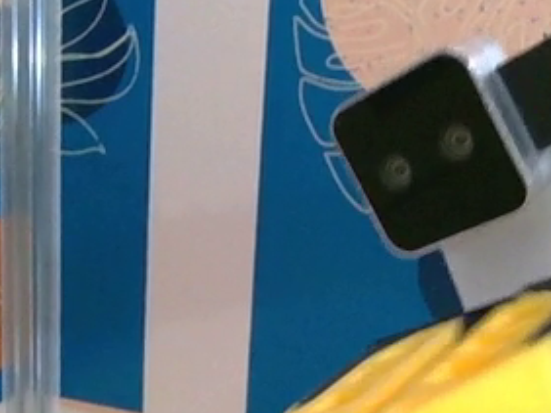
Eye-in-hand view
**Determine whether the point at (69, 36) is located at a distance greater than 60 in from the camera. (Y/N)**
N

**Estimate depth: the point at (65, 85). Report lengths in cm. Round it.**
76 cm

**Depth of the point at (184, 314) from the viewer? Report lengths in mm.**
740 mm

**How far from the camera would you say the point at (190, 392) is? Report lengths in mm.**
747 mm

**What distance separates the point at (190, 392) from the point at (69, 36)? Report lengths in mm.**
362 mm

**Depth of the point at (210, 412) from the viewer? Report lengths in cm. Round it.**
74 cm

